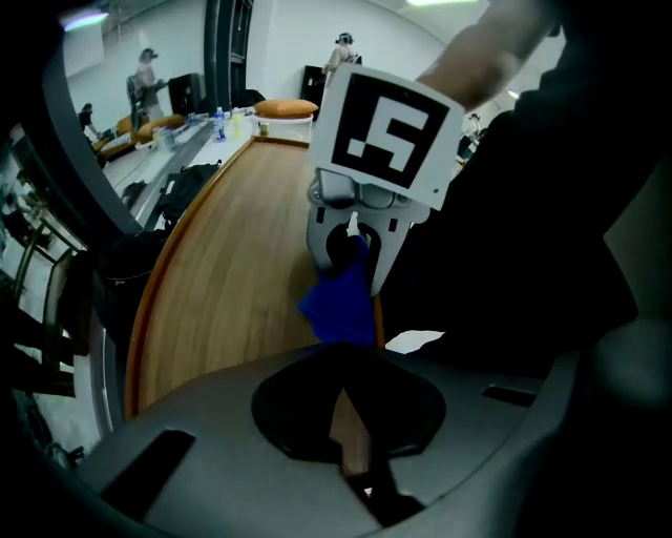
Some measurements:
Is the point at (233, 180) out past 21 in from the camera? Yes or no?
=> no
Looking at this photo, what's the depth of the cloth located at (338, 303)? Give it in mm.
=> 145 mm
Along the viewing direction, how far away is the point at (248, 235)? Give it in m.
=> 0.205 m
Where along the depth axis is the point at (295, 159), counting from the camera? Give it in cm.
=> 32.5 cm
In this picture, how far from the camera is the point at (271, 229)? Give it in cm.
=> 22.1 cm
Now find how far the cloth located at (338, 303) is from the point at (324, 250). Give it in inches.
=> 2.1 in
